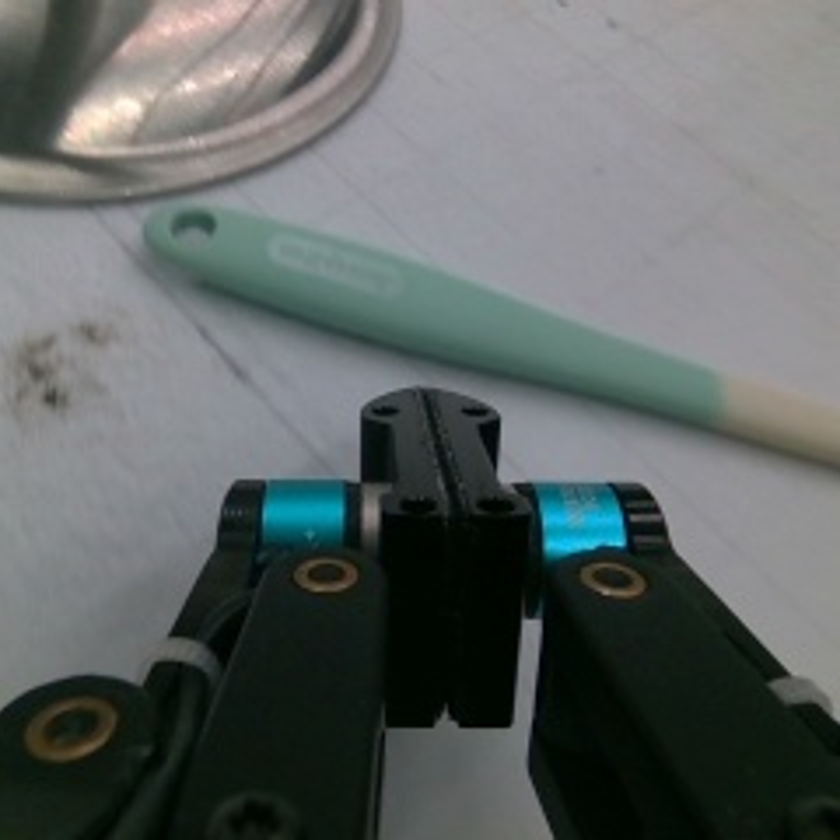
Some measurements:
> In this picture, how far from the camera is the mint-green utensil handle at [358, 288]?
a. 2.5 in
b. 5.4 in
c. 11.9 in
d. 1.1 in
b.
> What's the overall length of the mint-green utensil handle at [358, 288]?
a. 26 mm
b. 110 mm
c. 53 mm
b.
